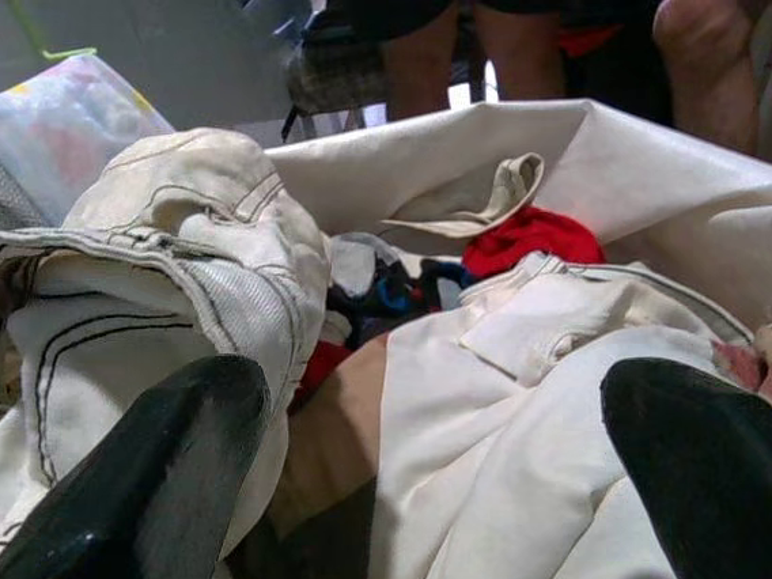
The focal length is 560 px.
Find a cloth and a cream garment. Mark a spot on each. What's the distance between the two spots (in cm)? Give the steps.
Cloth: at (534, 230), depth ~ 39.4 cm
Cream garment: at (511, 522), depth ~ 17.9 cm
Difference in the image plane ~ 14.2 cm
Depth difference = 39.4 - 17.9 = 21.5 cm
Distance = sqrt(difference in the image plane**2 + depth difference**2) = sqrt(14.2**2 + 21.5**2) = 25.8 cm
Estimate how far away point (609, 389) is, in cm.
10.2
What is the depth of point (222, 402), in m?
0.086
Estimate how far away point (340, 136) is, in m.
0.374
